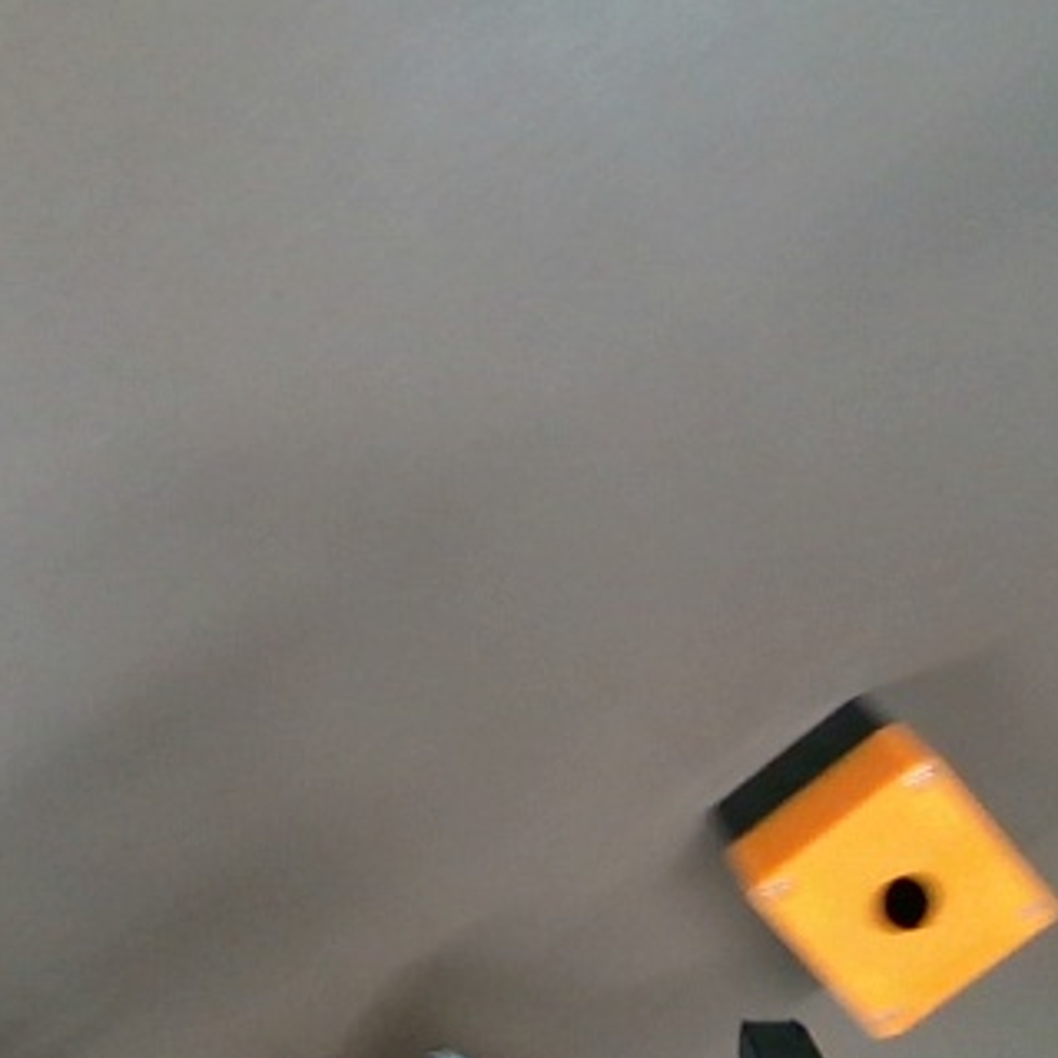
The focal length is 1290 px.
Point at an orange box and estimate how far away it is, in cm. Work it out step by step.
Position in the image: (870, 857)
Edges: (786, 757), (971, 982)
Apparent size = √((971 − 786)² + (982 − 757)²) = 291 px
True size ≈ 9.6 cm
Distance from the camera = focal length × true size / apparent size = 1290 × 9.6 / 291 = 42.6 cm
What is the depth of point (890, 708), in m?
0.47
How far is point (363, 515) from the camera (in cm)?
44.6
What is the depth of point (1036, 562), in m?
0.46
